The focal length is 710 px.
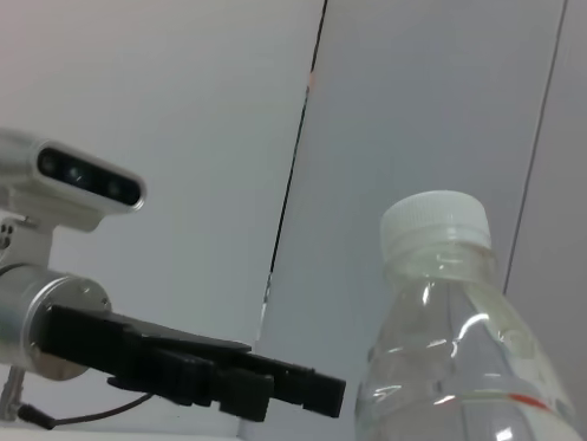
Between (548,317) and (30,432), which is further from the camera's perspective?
(30,432)

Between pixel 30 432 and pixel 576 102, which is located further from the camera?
pixel 30 432

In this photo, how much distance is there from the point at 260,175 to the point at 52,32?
0.999ft

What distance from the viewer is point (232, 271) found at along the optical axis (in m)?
0.95

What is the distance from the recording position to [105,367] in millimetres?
372

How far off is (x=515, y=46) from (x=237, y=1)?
0.39m

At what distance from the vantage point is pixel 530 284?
59.8 cm

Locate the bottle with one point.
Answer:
(471, 376)

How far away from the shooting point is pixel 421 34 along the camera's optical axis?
0.80m

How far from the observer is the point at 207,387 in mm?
360

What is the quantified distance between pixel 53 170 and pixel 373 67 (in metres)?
0.54

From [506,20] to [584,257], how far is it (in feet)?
0.85

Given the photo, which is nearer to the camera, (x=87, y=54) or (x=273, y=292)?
(x=87, y=54)

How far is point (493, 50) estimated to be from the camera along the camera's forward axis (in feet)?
2.30

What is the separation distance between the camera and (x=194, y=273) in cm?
92.5

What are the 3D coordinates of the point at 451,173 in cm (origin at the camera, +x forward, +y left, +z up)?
(71.1, -15.7, 4.7)

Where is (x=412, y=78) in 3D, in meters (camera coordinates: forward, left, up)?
(0.799, -0.132, 0.157)

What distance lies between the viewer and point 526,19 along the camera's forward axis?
0.67 metres
